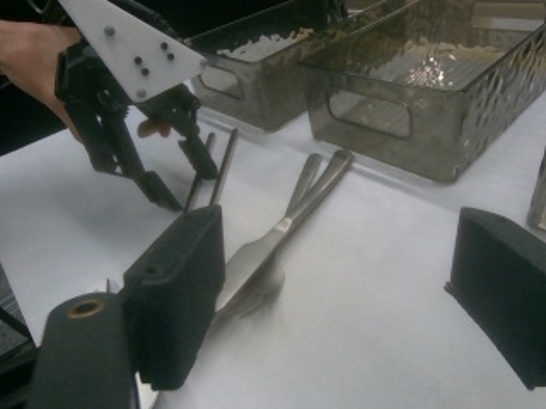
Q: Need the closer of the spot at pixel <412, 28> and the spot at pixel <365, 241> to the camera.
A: The spot at pixel <365, 241>.
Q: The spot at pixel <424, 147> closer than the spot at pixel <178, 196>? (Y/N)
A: Y.
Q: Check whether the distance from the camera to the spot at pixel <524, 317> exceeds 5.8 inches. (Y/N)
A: N.
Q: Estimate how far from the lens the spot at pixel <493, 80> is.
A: ~9.9 inches.
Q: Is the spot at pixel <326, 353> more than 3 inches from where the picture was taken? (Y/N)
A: Y.
